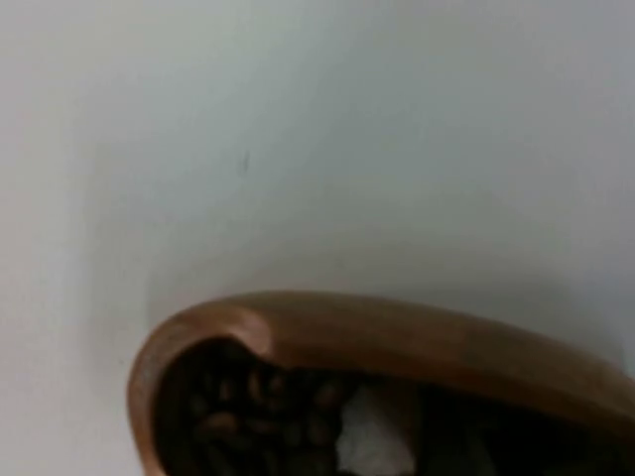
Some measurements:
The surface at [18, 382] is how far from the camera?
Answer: 122 millimeters
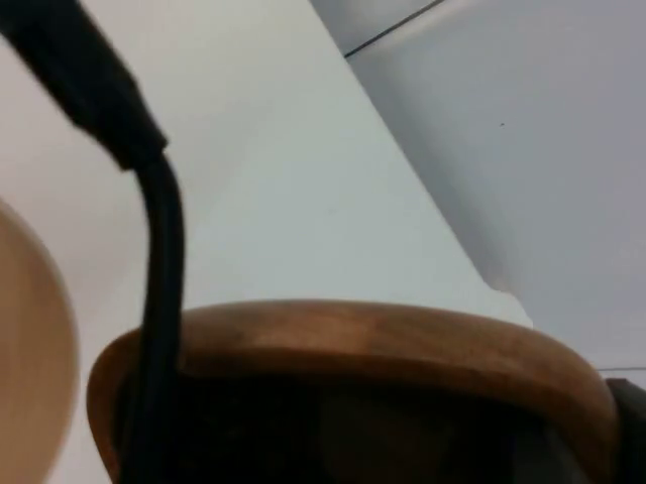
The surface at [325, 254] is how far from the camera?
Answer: 458 millimeters
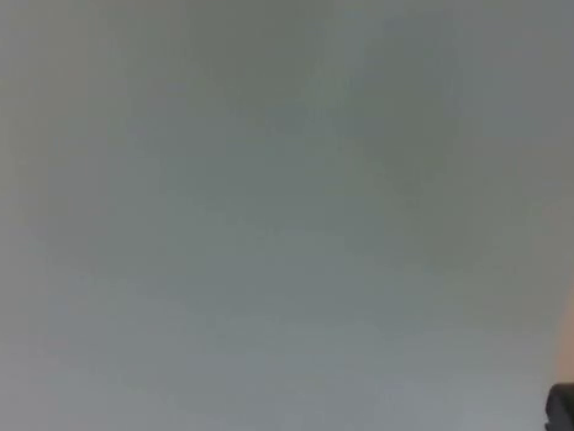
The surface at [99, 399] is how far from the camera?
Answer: 279 millimeters
